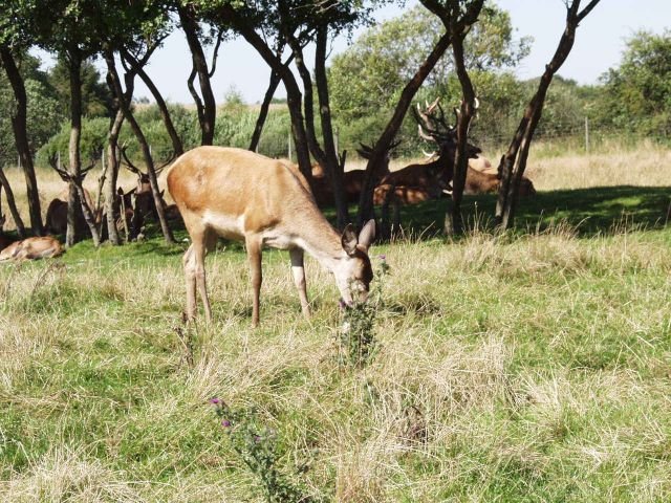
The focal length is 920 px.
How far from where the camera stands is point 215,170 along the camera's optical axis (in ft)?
28.2

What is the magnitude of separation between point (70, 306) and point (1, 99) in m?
28.0

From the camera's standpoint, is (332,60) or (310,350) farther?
(332,60)

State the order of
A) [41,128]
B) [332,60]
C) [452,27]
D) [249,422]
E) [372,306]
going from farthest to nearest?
[332,60]
[41,128]
[452,27]
[372,306]
[249,422]

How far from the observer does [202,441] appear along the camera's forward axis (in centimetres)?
506

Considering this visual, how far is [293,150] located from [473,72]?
16.9m

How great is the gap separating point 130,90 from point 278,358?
12376mm

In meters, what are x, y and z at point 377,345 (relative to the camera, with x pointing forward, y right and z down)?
(6.22, 0.29, 0.64)

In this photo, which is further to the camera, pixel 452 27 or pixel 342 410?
pixel 452 27

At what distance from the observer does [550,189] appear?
20.2 metres

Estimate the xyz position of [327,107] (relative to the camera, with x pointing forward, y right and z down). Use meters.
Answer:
(14.19, -0.12, -2.23)

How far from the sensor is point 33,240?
1639cm

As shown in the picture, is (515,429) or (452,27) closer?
(515,429)

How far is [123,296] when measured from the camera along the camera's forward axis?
920cm

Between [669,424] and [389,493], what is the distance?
5.48ft

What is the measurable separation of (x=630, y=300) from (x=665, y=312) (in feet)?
2.62

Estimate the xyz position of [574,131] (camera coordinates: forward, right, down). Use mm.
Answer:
(37656, 9811, -4938)

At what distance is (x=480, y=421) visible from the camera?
520cm

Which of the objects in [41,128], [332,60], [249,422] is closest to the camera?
[249,422]

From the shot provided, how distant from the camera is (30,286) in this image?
30.2 ft

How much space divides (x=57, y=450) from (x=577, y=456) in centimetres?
266

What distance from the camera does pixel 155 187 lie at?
1602 cm

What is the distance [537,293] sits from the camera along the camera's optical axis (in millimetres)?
8508
